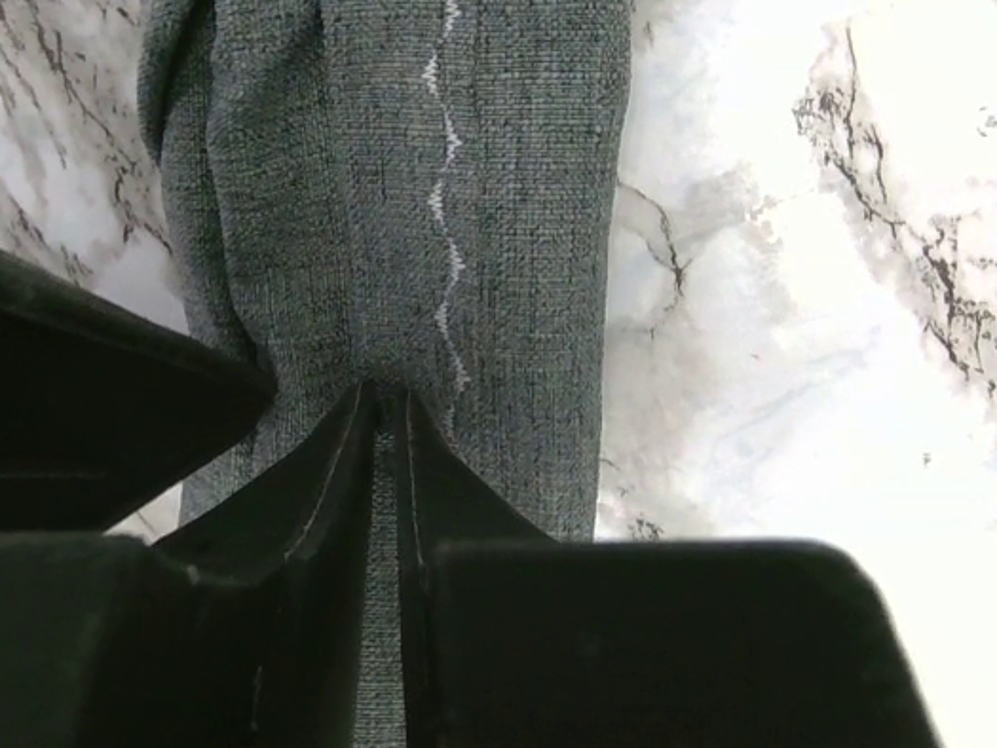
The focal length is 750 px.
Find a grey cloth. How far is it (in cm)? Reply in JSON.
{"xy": [386, 59], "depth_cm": 12.8}
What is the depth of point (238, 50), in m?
0.130
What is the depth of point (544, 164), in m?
0.132
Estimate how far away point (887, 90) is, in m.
0.136
